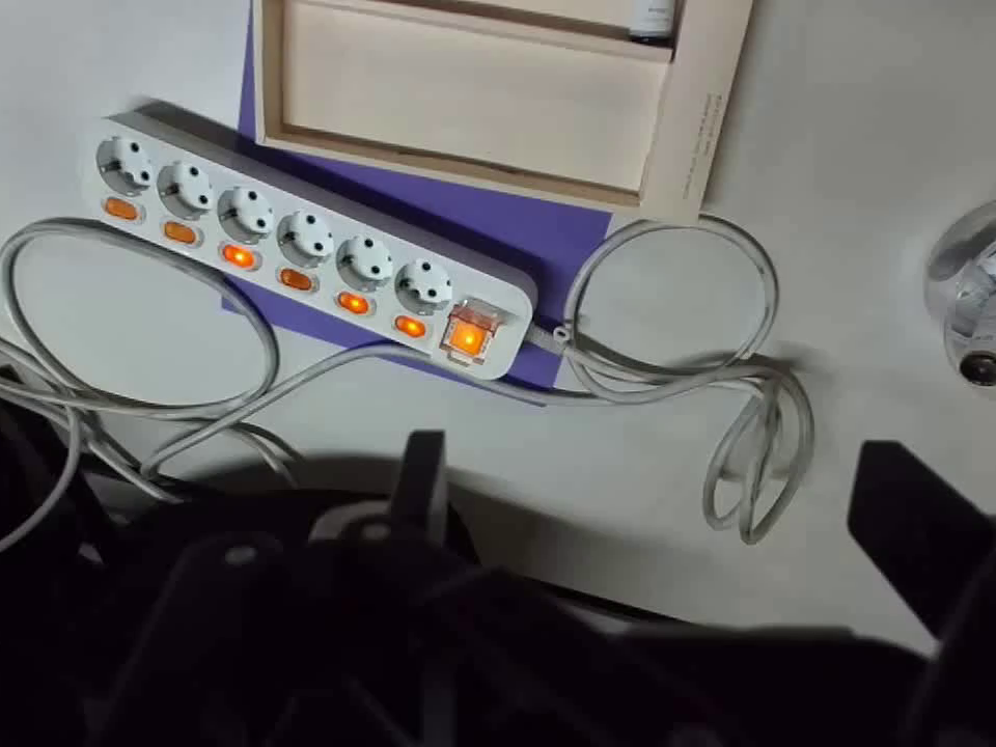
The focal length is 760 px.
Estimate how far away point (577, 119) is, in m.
0.48
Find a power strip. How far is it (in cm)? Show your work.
Pixel: (177, 190)
Endpoints: (82, 149), (525, 336)
Size in the image = √((525 − 82)² + (336 − 149)²) = 481 px
True size ≈ 31.4 cm
Distance = focal length × true size ÷ size in the image = 760 × 31.4 ÷ 481 = 49.6 cm
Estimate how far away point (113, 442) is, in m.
0.65
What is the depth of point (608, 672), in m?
0.08
